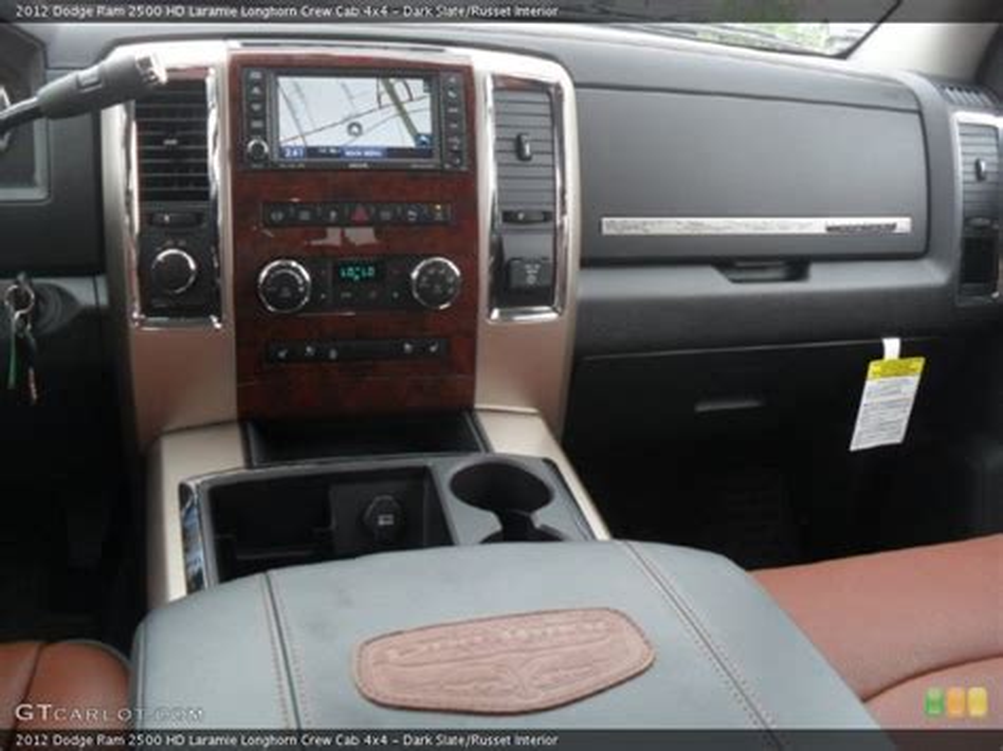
**is the cup holder at (506, 498) further away than 2 ft from cam
Answer yes or no.**
Yes.

**What's the camera's distance to the spot at (506, 498)?**
It's 4.6 ft away.

**Tell me the distance from the camera to the console storage lid at (390, 593).**
Roughly 3.6 ft.

